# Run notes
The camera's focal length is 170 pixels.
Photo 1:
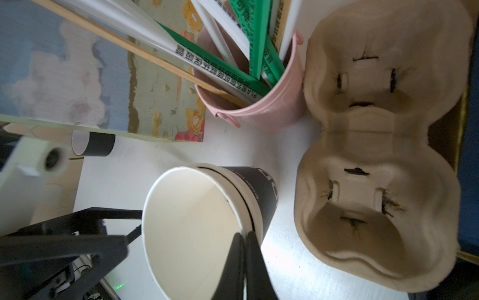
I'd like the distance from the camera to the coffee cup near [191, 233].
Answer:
roughly 5.8 inches
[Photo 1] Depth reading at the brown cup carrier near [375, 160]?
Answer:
roughly 5.4 inches
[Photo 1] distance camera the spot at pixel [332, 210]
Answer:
roughly 6.9 inches
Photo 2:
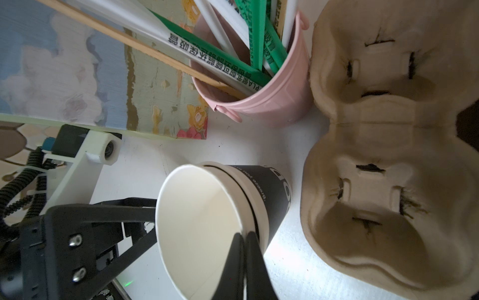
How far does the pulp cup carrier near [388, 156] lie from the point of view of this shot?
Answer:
roughly 4.8 inches
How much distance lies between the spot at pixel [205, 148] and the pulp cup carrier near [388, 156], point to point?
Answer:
roughly 9.3 inches
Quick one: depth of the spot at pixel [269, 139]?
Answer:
roughly 9.0 inches
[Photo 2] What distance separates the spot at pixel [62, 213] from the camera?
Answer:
roughly 4.5 inches
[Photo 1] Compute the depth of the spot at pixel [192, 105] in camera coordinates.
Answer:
roughly 10.4 inches
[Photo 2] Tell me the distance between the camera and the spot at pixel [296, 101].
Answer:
roughly 6.3 inches
